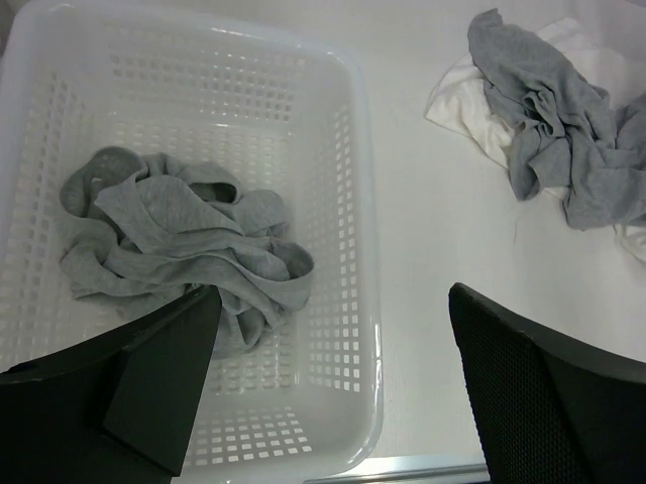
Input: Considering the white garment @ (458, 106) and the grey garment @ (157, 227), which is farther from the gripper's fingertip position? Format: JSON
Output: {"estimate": "white garment"}
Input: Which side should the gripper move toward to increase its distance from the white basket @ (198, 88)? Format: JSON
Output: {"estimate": "right"}
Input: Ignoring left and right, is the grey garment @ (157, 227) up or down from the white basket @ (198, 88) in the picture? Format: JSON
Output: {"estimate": "down"}
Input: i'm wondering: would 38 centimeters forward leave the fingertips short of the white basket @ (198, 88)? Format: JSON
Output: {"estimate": false}
